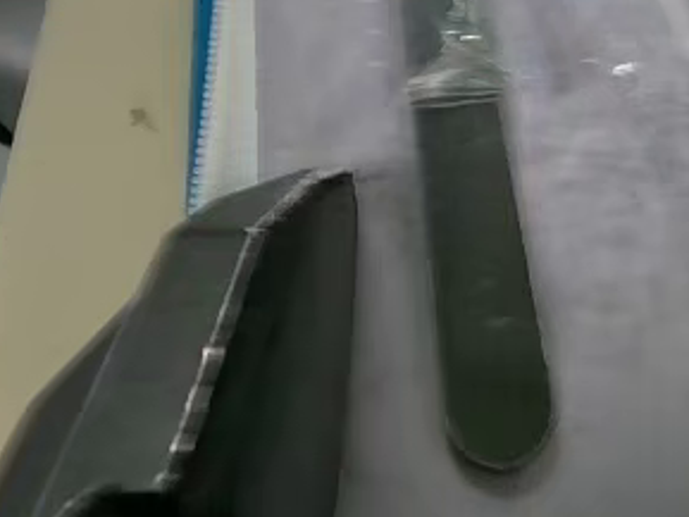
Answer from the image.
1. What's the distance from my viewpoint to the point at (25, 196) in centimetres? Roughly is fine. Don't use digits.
eleven centimetres
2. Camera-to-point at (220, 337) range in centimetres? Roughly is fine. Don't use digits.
seven centimetres
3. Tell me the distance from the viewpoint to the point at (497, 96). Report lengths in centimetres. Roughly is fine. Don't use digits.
eleven centimetres
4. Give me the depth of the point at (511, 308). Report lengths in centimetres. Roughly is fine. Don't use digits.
ten centimetres
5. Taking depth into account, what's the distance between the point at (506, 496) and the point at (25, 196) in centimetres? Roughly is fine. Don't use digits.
six centimetres
